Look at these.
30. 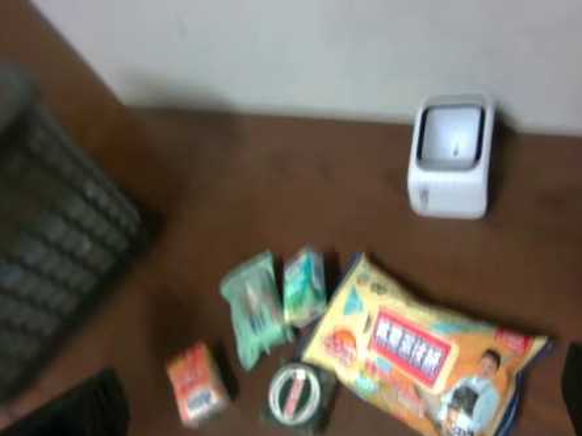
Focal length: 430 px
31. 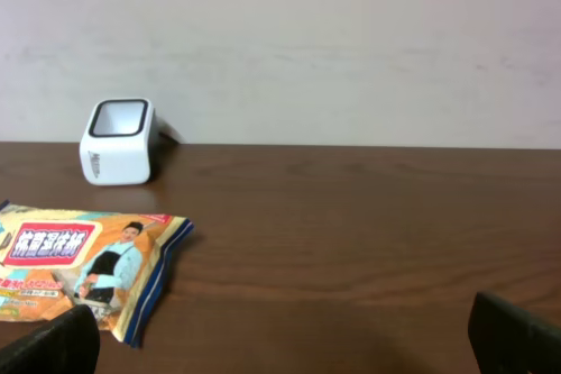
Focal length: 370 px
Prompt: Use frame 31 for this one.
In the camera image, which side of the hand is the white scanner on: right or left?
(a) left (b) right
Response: (a) left

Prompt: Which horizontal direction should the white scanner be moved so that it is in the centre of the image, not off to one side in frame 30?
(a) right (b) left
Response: (b) left

